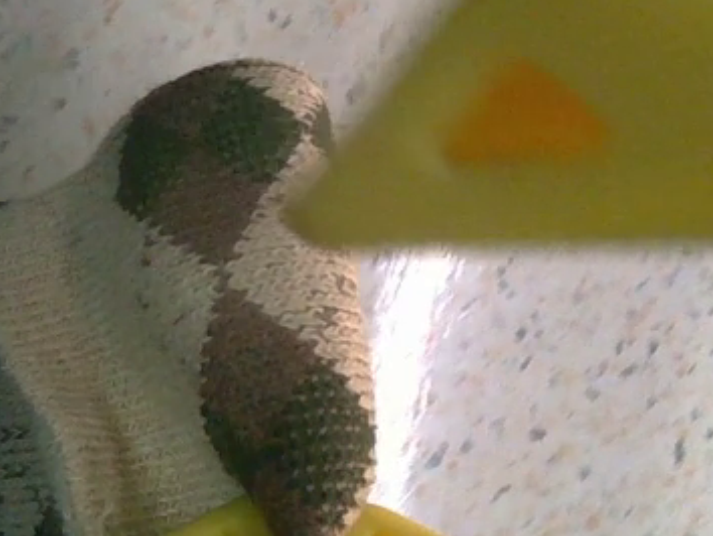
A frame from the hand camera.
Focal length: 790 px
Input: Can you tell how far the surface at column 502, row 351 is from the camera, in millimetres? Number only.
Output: 168
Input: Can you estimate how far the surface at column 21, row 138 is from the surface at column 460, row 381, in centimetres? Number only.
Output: 10
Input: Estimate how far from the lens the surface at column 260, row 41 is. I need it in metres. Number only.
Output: 0.15
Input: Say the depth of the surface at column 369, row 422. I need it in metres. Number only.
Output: 0.08
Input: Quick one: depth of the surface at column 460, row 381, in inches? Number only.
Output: 6
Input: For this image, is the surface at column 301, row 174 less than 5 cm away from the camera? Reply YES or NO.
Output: NO
